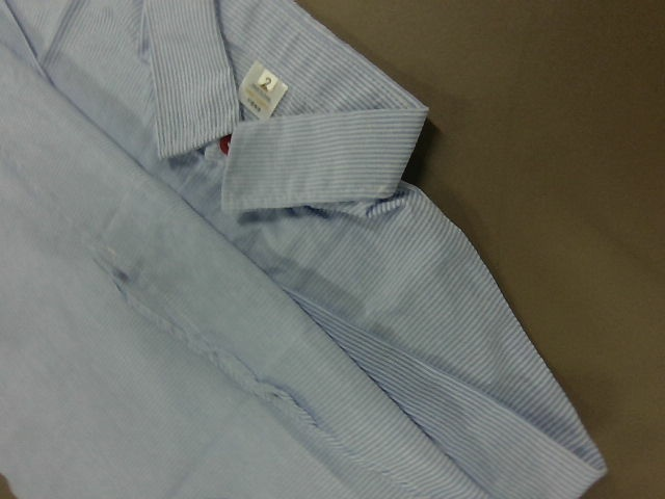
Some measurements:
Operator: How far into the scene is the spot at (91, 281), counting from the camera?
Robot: Around 317 millimetres
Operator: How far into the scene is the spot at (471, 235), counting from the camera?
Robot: Around 242 millimetres
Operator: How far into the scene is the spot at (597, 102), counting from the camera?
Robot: Around 220 millimetres
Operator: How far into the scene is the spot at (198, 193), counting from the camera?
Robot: Around 286 millimetres
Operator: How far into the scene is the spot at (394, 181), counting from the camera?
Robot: Around 243 millimetres
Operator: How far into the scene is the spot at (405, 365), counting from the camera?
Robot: Around 255 millimetres
